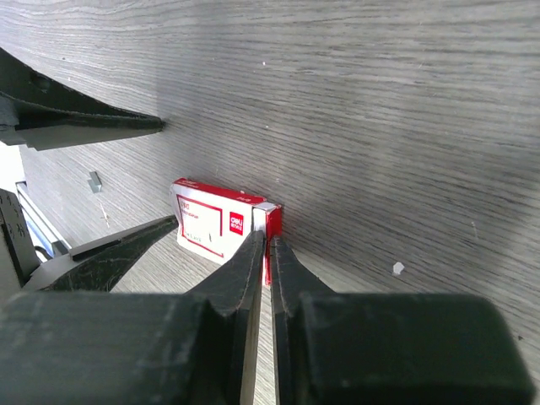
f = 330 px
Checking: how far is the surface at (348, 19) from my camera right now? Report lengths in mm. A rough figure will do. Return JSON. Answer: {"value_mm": 108}
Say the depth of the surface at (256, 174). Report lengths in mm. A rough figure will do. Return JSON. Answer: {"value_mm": 155}
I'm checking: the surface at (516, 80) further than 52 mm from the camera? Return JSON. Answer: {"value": true}
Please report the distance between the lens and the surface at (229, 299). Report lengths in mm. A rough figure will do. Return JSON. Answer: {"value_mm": 77}
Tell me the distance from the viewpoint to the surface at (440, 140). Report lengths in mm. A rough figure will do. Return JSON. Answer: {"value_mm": 98}
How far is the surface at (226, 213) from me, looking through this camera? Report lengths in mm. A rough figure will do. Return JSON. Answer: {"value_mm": 159}
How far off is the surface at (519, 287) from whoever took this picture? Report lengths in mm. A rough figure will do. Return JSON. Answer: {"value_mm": 93}
